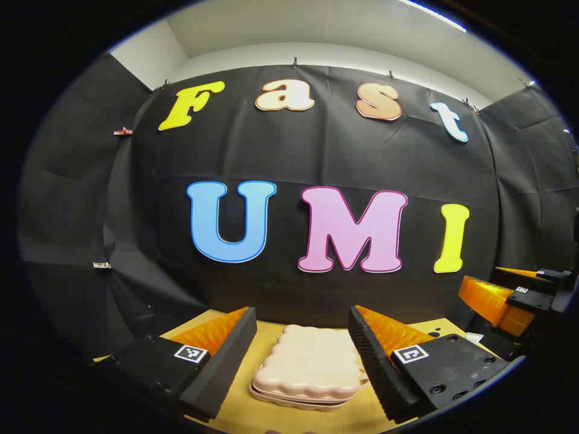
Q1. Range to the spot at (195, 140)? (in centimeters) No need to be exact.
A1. 68 cm.

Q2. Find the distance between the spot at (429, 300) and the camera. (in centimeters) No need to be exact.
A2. 55 cm.

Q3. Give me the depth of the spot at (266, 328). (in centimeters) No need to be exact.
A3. 62 cm.

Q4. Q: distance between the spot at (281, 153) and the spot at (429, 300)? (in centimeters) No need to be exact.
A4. 87 cm.

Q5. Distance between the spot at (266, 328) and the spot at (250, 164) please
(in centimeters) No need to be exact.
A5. 70 cm.

